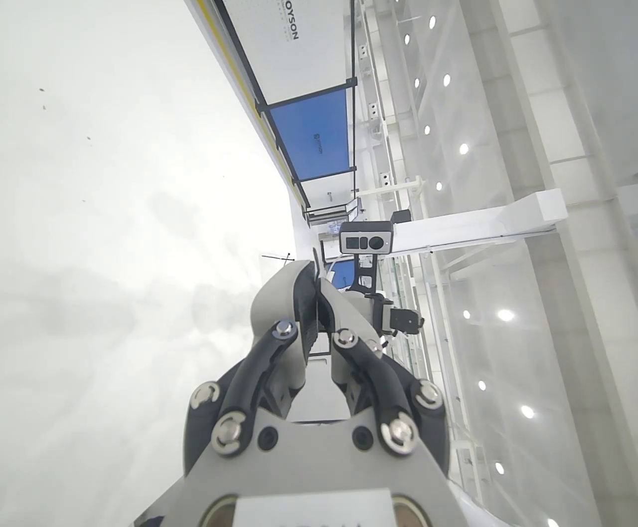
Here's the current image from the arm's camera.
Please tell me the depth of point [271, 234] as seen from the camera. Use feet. approx. 1.8 feet
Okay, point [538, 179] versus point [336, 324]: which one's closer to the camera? point [336, 324]
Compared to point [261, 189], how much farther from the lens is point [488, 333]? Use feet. approx. 9.6 feet
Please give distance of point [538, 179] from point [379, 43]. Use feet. approx. 13.2 feet
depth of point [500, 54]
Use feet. approx. 9.2 feet
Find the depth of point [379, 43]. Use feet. approx. 14.3 feet
